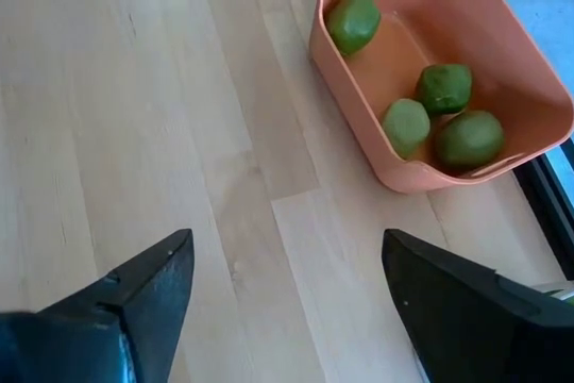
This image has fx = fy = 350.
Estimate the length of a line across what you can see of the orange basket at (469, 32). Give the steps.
Physical size ≈ 15.2 cm
Edge pixels: (348, 121), (521, 26)
Size in the image = √((521 − 348)² + (121 − 26)²) = 197 px
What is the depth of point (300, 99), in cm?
31.3
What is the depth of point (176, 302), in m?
0.09
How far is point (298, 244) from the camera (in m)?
0.28
